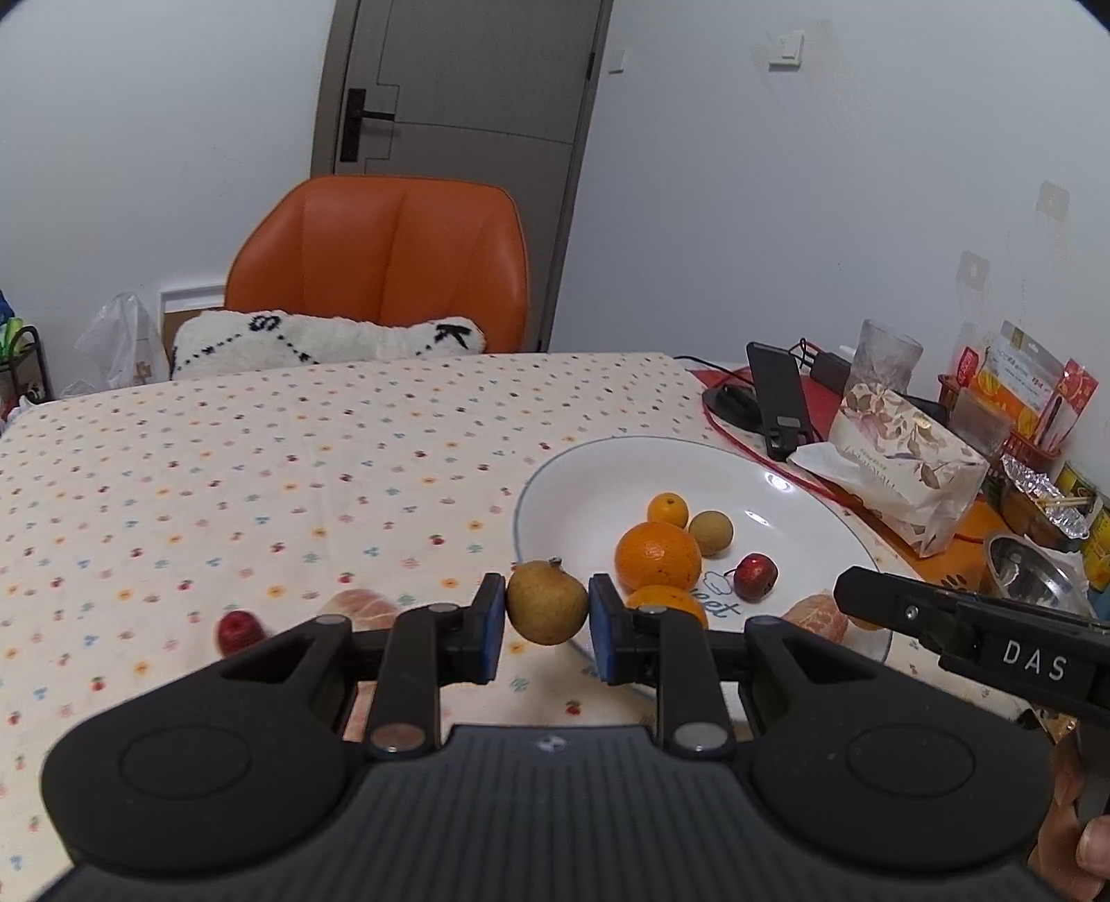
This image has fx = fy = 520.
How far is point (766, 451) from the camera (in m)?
0.43
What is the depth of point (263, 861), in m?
0.03
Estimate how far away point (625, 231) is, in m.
1.42
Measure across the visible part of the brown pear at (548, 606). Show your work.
Real size ≈ 2.5 cm
Edge pixels: (542, 559), (553, 645)
Size in the image = √((553 - 542)² + (645 - 559)²) = 87 px
